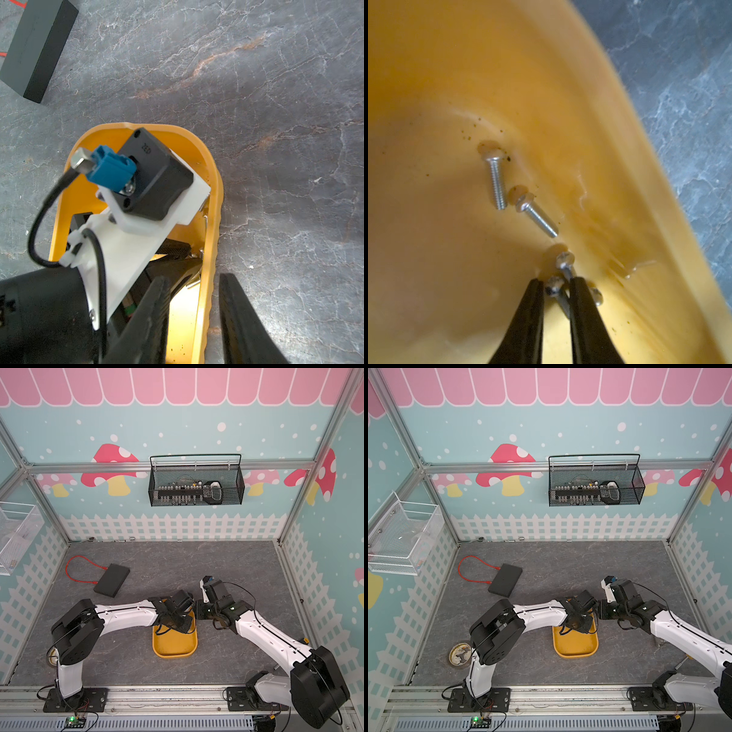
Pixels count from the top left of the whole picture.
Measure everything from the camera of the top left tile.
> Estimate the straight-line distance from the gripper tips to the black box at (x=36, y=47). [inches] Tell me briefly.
Approximately 16.8 inches.
